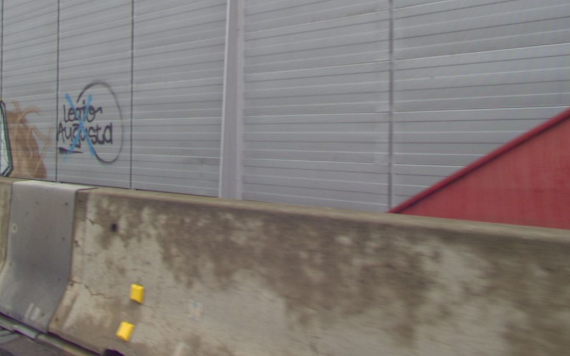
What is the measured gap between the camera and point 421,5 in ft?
16.9

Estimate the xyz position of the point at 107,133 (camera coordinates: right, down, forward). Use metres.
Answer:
(-2.70, -0.65, 7.94)

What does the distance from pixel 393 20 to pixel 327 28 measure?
73 centimetres

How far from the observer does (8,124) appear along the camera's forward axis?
9682 millimetres

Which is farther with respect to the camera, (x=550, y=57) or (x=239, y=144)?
(x=239, y=144)

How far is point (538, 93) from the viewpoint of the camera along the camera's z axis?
15.4 ft

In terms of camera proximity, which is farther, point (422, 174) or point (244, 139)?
point (244, 139)

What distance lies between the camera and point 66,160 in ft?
28.1

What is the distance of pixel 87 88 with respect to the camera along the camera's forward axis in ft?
27.0

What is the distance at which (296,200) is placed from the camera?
6089 mm

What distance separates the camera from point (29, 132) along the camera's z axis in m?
9.32

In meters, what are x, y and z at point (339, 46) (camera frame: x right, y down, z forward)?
(0.57, -1.36, 5.72)

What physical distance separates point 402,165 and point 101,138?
4746 mm

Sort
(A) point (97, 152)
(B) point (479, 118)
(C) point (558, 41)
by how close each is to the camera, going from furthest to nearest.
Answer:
(A) point (97, 152), (B) point (479, 118), (C) point (558, 41)

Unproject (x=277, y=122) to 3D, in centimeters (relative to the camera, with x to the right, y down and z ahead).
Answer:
(-9, -63, 622)

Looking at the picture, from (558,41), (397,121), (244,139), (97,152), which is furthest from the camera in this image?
(97,152)

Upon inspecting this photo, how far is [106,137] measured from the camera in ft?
26.2

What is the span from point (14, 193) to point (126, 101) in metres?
3.67

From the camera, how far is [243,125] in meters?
6.51

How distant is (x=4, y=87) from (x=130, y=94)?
380 cm

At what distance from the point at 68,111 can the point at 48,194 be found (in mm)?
1536

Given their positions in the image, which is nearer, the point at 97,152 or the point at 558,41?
the point at 558,41

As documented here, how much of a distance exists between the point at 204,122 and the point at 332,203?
2.09 meters
